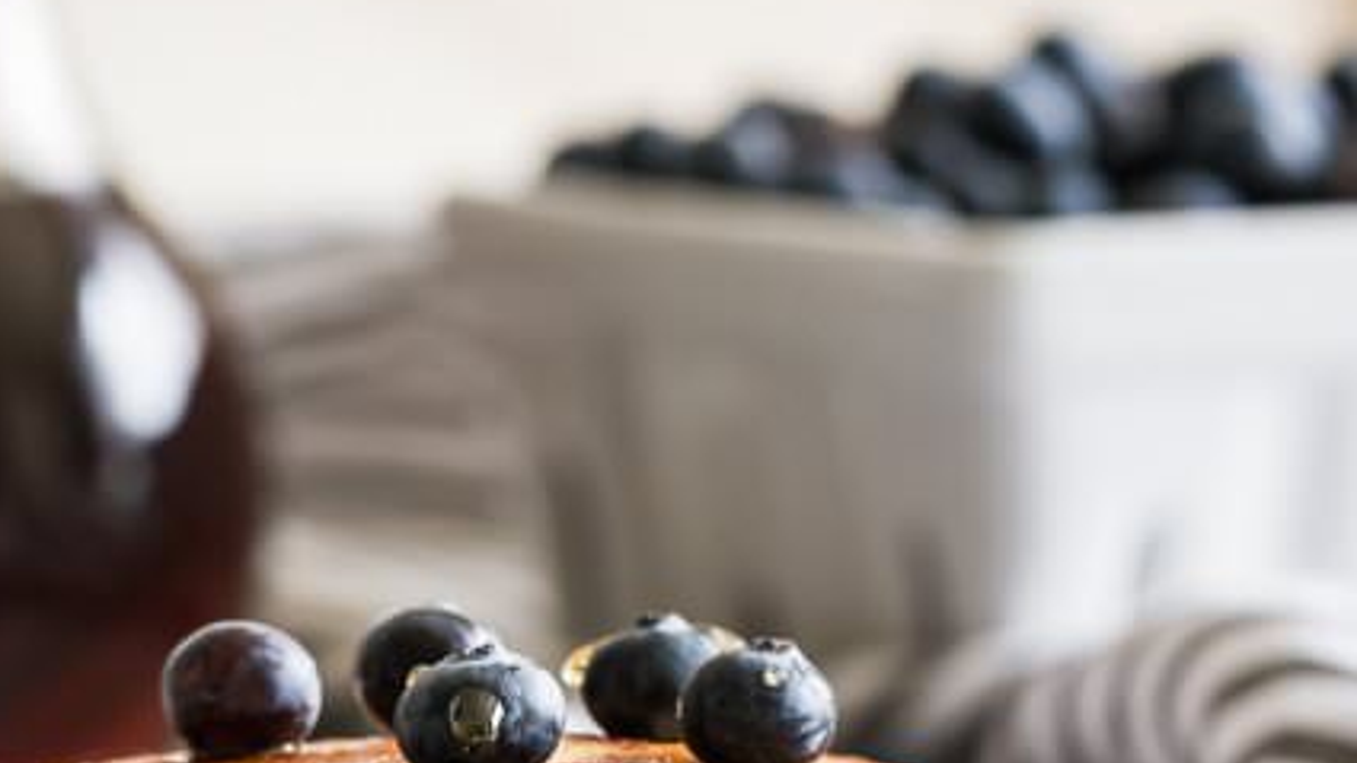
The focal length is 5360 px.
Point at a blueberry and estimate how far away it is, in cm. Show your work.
Position in the image: (480, 719)
Edge pixels: (394, 732), (563, 707)
Span in pixels = √((563 - 394)² + (732 - 707)²) = 171 px
Actual span ≈ 1.5 cm
Depth = focal length · actual span / span in pixels = 5360 · 1.5 / 171 = 47.0 cm
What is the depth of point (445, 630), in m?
0.524
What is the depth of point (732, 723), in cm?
49.2
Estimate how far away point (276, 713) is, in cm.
51.8
